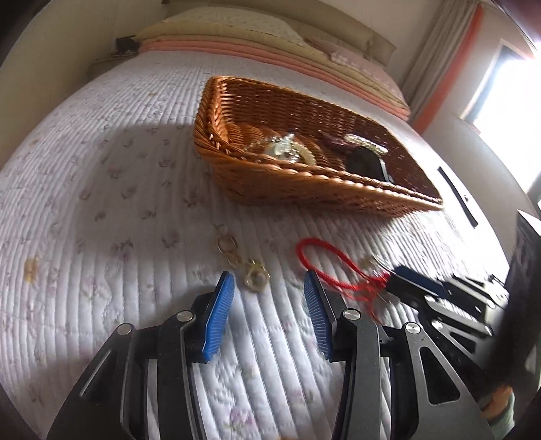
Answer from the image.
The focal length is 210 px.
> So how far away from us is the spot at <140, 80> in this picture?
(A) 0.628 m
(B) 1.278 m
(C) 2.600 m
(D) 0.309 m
D
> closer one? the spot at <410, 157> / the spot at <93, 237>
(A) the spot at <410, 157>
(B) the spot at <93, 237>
B
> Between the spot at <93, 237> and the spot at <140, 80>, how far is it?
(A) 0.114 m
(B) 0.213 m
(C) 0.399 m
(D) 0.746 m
C
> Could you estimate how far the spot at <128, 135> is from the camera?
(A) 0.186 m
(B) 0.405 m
A
